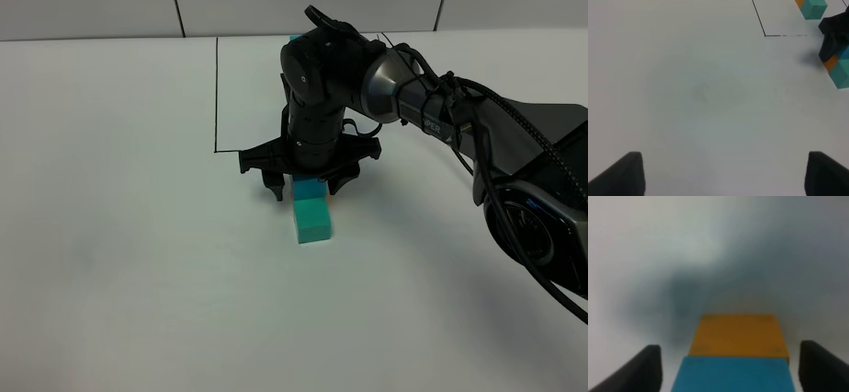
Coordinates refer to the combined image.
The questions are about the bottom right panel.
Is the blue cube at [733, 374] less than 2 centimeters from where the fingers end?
no
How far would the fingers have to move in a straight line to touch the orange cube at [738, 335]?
It's 1.8 centimeters.
